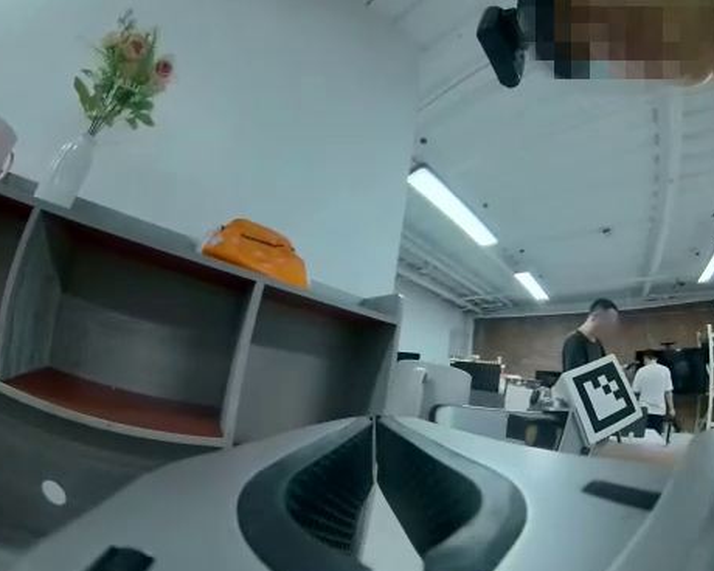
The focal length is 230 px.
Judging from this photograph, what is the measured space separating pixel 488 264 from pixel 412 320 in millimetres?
1610

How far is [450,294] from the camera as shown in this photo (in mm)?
4267

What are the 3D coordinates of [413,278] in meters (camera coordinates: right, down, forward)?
(0.963, -0.124, 3.905)

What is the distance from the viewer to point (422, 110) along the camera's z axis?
150.2cm

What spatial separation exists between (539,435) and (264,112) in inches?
28.73

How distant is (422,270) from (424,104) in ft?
9.160

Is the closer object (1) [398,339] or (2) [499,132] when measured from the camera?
(1) [398,339]

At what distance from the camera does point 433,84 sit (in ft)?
4.211

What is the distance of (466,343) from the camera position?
186.20 inches

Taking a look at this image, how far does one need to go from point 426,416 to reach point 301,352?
1.026 feet

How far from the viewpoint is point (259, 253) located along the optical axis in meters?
0.344

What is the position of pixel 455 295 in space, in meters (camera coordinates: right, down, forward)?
(1.915, 0.187, 4.307)

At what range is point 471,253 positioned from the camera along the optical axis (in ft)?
10.550

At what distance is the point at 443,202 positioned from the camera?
69.63 inches

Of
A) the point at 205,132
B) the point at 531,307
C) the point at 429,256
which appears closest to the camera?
the point at 205,132

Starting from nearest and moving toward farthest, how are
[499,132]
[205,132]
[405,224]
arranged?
1. [205,132]
2. [499,132]
3. [405,224]

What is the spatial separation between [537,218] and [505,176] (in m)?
0.787

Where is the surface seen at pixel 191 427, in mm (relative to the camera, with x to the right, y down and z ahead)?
(-218, 180, 242)

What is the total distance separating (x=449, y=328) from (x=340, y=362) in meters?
4.544

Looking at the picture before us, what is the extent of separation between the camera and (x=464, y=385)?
0.210 m

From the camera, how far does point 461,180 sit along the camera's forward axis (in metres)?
2.060

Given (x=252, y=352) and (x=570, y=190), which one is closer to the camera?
(x=252, y=352)

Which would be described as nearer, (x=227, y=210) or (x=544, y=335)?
(x=227, y=210)
